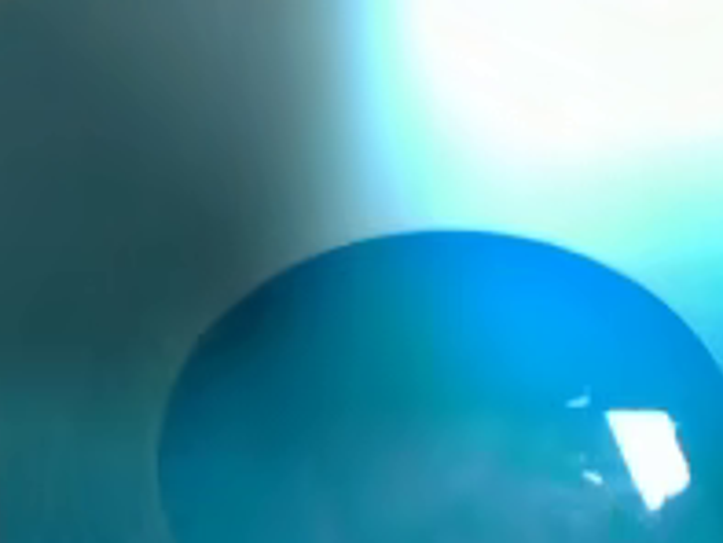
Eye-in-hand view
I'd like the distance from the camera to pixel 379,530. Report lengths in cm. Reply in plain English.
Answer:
The distance from the camera to pixel 379,530 is 8.5 cm.
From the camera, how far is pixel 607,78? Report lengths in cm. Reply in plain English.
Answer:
The depth of pixel 607,78 is 6.9 cm.
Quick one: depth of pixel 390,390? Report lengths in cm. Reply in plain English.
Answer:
Measured from the camera, pixel 390,390 is 8.0 cm away.
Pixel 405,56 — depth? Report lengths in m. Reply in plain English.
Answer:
From the viewpoint of this photo, pixel 405,56 is 0.069 m away.
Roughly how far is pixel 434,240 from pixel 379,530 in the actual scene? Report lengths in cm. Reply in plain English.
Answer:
The Euclidean distance from pixel 434,240 to pixel 379,530 measures 2.3 cm.
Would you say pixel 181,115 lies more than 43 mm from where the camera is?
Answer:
Yep
